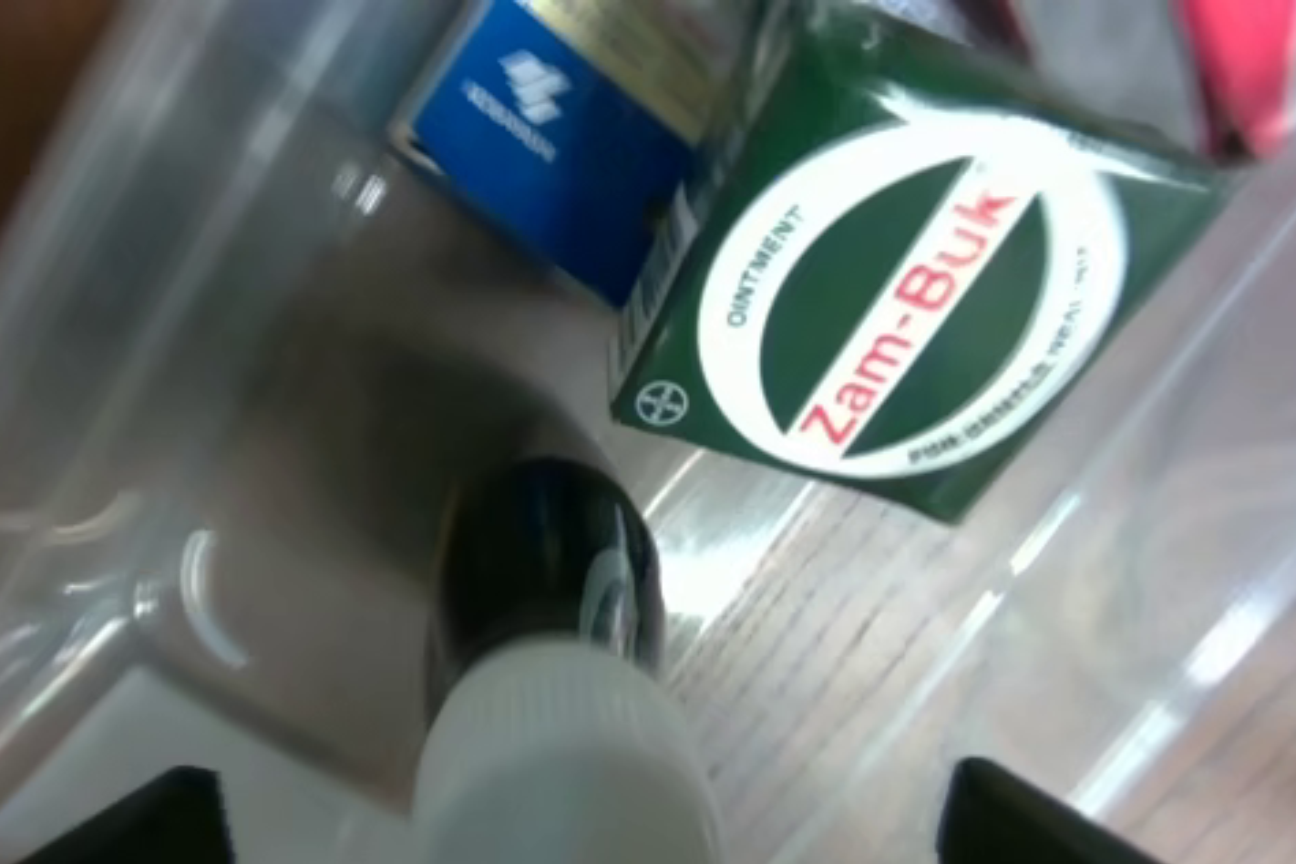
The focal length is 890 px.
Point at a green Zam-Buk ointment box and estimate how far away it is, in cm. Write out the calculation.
Pixel: (928, 231)
Edges: (811, 475), (1010, 73)
Size in pixels = sqrt((1010 - 811)^2 + (475 - 73)^2) = 449 px
Real size: about 6.0 cm
Distance = focal length * real size / size in pixels = 890 * 6.0 / 449 = 11.9 cm
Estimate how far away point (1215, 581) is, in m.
0.214
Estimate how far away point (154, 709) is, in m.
0.200
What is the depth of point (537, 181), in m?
0.147
